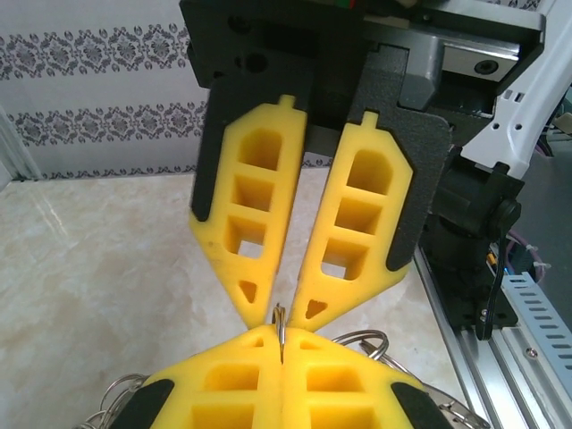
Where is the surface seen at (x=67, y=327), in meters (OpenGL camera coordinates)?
(-0.251, -0.130, -0.411)

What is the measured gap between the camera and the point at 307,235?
19.93 inches

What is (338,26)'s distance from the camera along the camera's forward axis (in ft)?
0.295

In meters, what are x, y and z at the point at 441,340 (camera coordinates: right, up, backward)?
(0.170, -0.130, -0.366)

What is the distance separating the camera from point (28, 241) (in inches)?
21.09

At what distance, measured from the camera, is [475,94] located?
4.36 inches

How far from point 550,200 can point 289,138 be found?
59.6cm

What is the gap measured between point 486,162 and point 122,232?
19.31 inches

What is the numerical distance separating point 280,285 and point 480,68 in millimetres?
366

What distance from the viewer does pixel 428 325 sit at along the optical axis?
1.251ft

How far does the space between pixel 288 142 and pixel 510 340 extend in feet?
1.274

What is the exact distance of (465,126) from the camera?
11.5 cm

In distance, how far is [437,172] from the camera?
8.8 cm

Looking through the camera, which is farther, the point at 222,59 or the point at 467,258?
the point at 467,258

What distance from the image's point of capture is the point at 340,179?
0.090 m

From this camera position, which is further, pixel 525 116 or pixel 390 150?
pixel 525 116

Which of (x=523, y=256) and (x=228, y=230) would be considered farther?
(x=523, y=256)

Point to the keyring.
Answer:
(279, 323)
